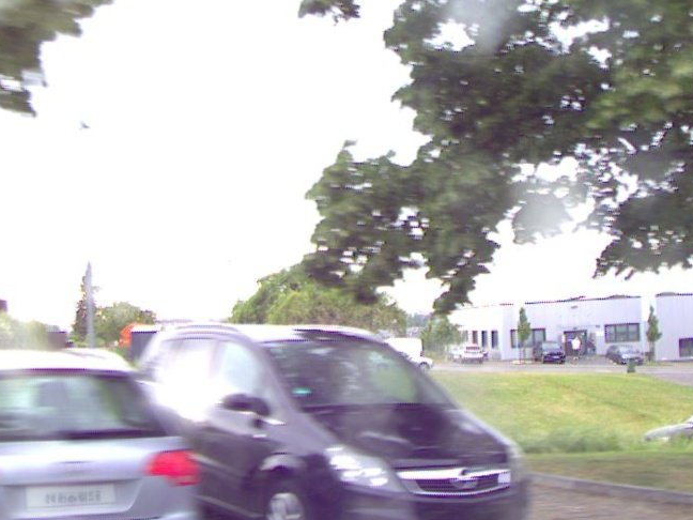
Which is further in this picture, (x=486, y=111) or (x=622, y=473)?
(x=486, y=111)

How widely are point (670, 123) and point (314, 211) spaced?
4.41m

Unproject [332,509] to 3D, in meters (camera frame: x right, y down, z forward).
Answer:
(-0.10, 1.54, 6.65)

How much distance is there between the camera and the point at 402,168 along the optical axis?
11385 millimetres

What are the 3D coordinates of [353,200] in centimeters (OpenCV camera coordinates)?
(6, -59, 1116)

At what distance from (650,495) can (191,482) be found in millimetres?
5803

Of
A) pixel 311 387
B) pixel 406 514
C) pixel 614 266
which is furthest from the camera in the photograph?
pixel 614 266

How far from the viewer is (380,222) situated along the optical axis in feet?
36.4

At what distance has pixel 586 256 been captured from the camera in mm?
11748

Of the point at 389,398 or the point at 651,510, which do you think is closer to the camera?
the point at 389,398

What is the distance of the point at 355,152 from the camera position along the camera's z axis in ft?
40.4

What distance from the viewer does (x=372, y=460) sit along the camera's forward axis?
6673 millimetres

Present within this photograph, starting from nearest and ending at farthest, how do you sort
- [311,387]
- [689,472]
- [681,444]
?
[311,387] < [689,472] < [681,444]

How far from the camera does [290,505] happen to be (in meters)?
6.70

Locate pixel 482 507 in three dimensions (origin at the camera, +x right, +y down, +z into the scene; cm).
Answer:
(86, 151, 661)

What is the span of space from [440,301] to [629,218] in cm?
331

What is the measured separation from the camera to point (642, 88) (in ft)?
27.4

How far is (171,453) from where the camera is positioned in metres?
5.60

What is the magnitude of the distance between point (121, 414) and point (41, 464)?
1.56ft

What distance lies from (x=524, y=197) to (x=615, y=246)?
1.54 meters

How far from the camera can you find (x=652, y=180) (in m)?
12.2

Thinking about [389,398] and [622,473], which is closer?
[389,398]

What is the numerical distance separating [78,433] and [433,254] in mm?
6058
